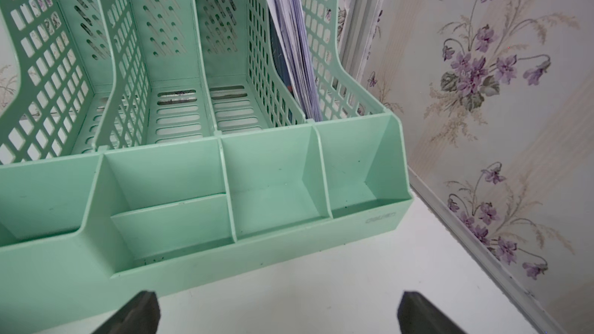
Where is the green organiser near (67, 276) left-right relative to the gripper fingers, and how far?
121 millimetres to the left.
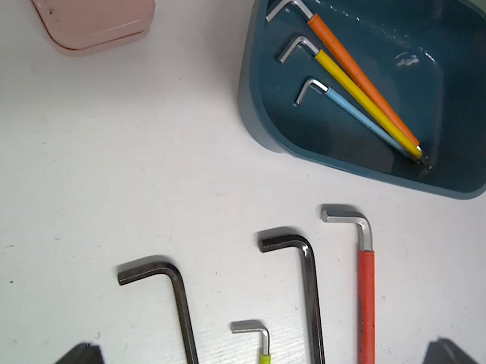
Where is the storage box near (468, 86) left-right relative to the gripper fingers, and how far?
203 millimetres to the right.
